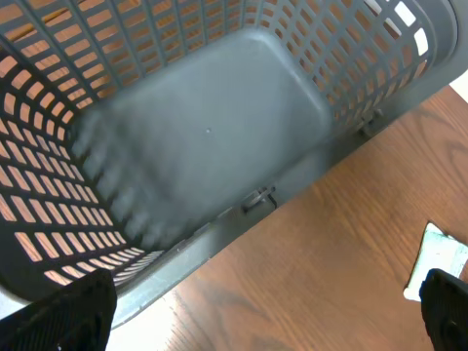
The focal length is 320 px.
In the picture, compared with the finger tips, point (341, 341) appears lower.
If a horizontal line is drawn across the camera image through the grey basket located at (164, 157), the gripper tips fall below it.
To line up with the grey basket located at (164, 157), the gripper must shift left.
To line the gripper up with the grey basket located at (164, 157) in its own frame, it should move 6.0in to the left and 4.5in down.
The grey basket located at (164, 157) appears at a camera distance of 18.9in.
